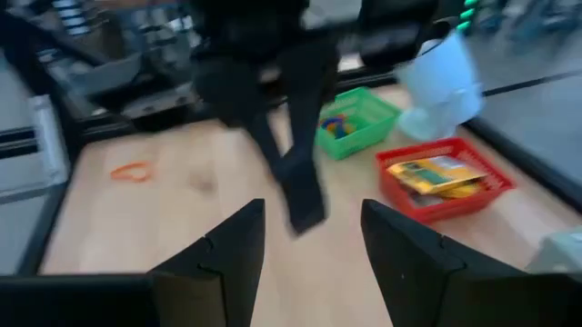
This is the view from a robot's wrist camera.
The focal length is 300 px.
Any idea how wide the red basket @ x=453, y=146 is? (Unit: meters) 0.157
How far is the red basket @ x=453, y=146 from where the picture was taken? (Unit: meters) 0.462
